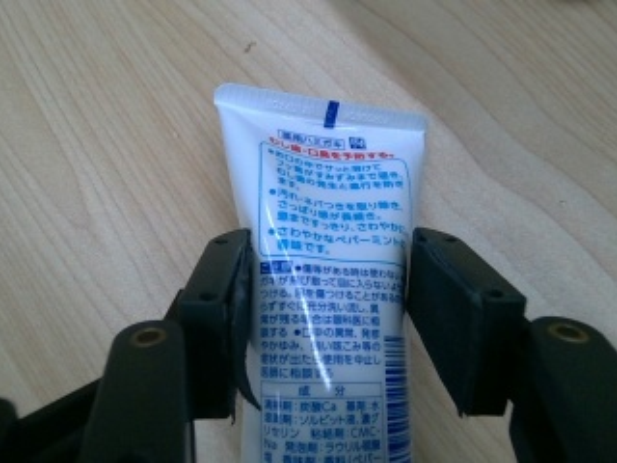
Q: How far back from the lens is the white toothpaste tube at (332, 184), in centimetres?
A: 9.3 centimetres
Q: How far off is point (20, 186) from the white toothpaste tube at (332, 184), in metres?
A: 0.102 metres
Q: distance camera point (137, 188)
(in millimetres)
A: 128 millimetres
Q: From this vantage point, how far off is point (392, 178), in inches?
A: 3.7 inches
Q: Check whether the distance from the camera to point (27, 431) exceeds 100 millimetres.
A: Nope
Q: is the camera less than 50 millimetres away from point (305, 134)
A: Nope
